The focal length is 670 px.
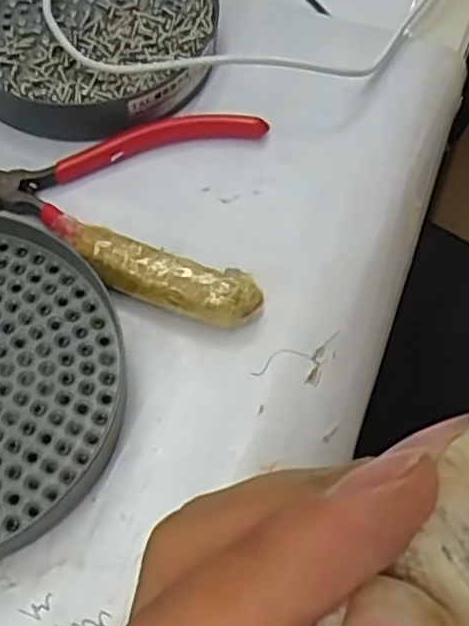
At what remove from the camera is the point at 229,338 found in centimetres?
23.4

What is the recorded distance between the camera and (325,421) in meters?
0.23

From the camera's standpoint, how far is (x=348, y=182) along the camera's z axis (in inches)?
10.58

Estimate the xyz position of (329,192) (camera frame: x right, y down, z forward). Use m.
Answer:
(0.037, -0.047, 0.266)

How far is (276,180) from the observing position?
0.27 m

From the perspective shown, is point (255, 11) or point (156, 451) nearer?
point (156, 451)

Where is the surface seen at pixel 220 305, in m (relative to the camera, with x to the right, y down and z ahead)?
(-0.005, -0.002, 0.224)

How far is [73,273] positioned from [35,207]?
0.03 metres

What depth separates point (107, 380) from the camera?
21.5 centimetres

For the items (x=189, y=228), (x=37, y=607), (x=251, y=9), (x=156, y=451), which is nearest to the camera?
(x=37, y=607)

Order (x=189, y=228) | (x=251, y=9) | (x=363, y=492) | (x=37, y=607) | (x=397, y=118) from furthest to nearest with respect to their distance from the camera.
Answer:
1. (x=251, y=9)
2. (x=397, y=118)
3. (x=189, y=228)
4. (x=37, y=607)
5. (x=363, y=492)

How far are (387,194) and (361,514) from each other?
0.21m

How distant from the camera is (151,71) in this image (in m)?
0.27

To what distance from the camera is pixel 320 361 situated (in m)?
0.23

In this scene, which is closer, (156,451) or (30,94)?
(156,451)

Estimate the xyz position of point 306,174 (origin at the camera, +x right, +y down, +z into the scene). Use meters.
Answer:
(0.029, -0.055, 0.269)

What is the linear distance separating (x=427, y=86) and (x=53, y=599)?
24.5cm

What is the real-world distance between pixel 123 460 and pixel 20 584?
0.05 metres

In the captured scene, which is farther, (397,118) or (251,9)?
(251,9)

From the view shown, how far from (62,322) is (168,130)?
9.2 centimetres

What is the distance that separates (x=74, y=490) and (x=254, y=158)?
0.480 ft

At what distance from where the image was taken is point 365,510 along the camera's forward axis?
82 millimetres

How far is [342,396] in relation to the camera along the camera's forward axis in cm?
23.1
